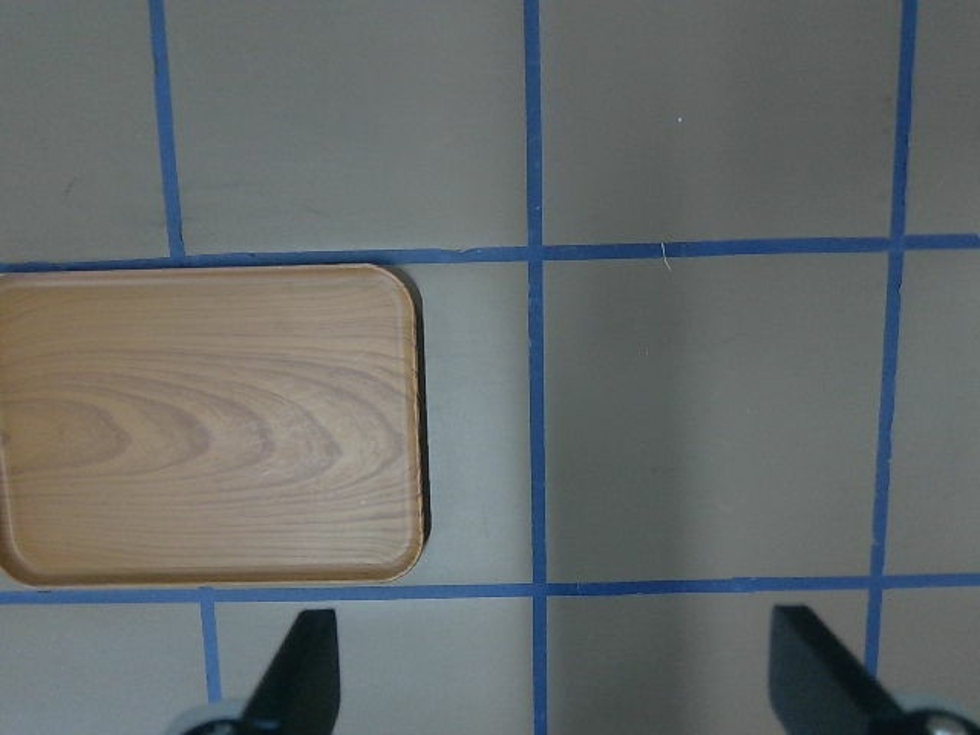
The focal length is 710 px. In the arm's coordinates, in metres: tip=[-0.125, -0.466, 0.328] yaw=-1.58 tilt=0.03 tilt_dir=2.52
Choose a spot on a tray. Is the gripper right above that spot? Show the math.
Tray: pixel (209, 424)
Going straight down, the gripper lands at: (521, 388)
Offset right in the picture ≈ -0.220 m
Offset up in the picture ≈ -0.025 m
Picture right, in the arm's axes = (cos(yaw), sin(yaw)) = (cos(-1.58), sin(-1.58)) = (-0.009, -1.000)
Picture up, in the arm's axes = (-sin(yaw), cos(yaw)) = (1.000, -0.009)
Move = offset right × picture right + offset up × picture up = -0.220 × (-0.009, -1.000) + (-0.025) × (1.000, -0.009) = (-0.023, 0.220) m
Goal = tip + move = (-0.125, -0.466) + (-0.023, 0.220) = (-0.148, -0.246) m
Length of the move = √((-0.023)² + 0.220²) = 0.221 m
Lined up (within 0.02 m)? 0.221 ≥ 0.02, so no
